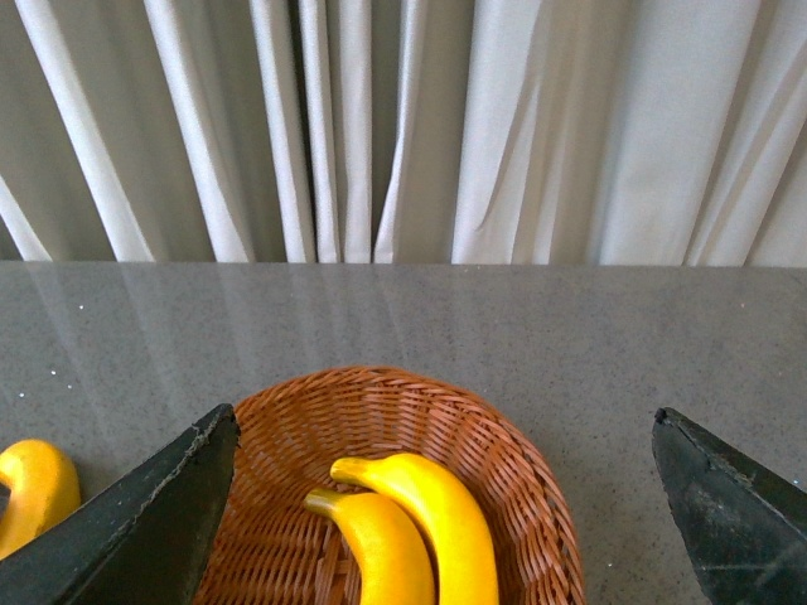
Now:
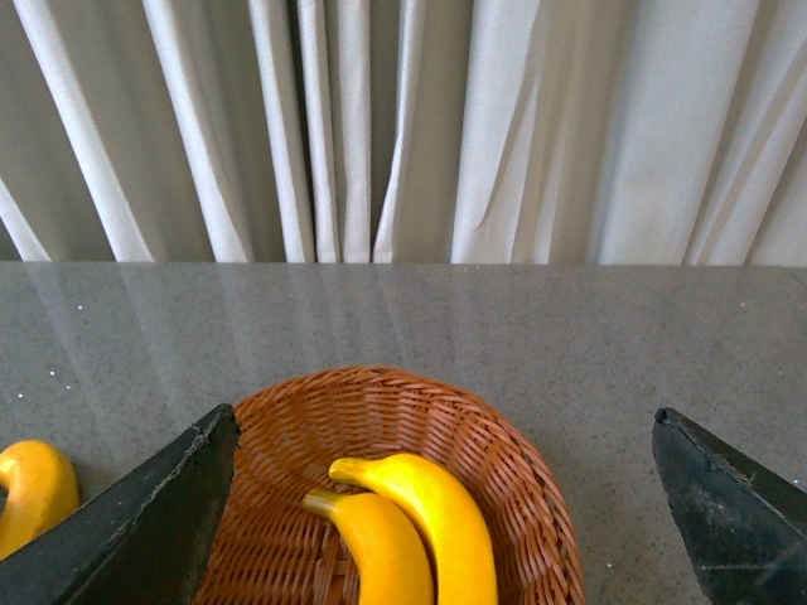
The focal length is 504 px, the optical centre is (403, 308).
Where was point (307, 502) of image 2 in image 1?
[308, 501]
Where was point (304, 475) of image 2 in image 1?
[305, 475]
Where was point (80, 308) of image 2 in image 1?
[81, 307]
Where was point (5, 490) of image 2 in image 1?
[7, 490]
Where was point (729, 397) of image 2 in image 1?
[729, 398]
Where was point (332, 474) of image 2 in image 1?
[333, 474]
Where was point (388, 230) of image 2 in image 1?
[389, 230]
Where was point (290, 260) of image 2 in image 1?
[291, 260]
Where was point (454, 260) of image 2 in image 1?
[455, 260]
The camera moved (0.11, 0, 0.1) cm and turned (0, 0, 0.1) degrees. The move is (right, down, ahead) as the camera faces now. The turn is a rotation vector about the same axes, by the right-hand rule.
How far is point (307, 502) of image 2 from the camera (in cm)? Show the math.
Match in image 1: (308, 501)
Lens distortion: small
With the camera's turn undone = (308, 501) rotated by (0, 0, -0.1) degrees = (308, 501)
Disparity in x = 308 - 307 = 1 px, too small to triangulate
Estimated depth: about 32.3 cm
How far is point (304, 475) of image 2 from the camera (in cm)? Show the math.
Match in image 1: (305, 475)
Lens distortion: small
With the camera's turn undone = (305, 475) rotated by (0, 0, -0.1) degrees = (305, 475)
Disparity in x = 305 - 304 = 1 px, too small to triangulate
Estimated depth: about 35.2 cm
